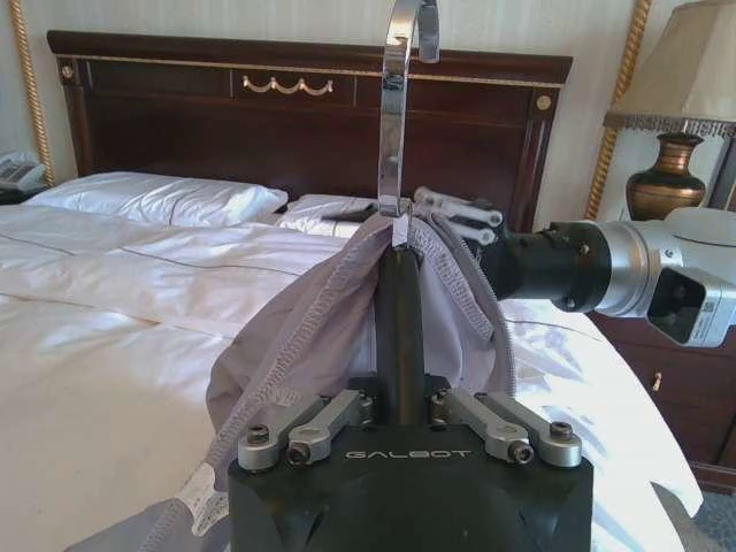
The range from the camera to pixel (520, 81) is 1.51 meters.
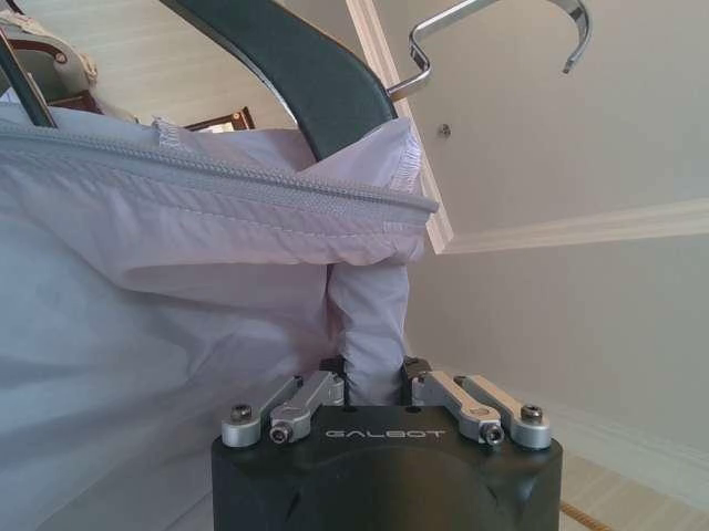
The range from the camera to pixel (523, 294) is 2.37 meters.
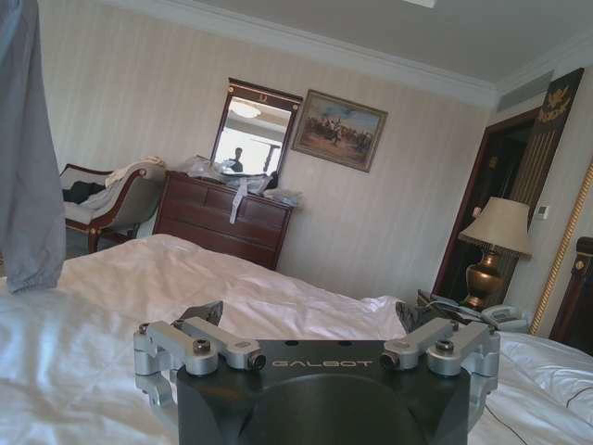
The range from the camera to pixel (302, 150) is 3.63 meters.
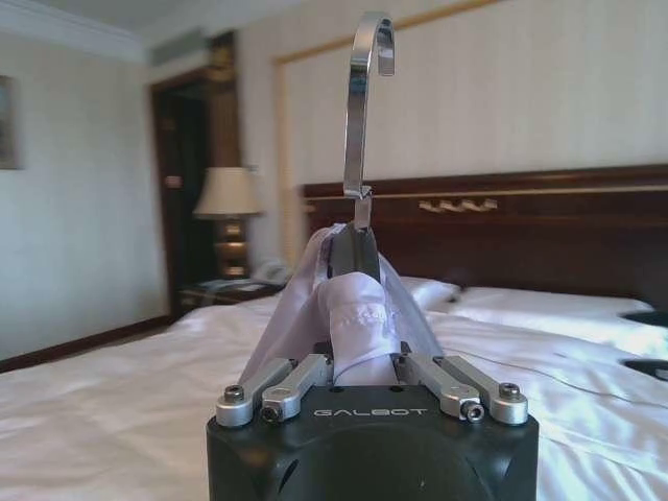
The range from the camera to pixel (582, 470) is 0.75 meters.
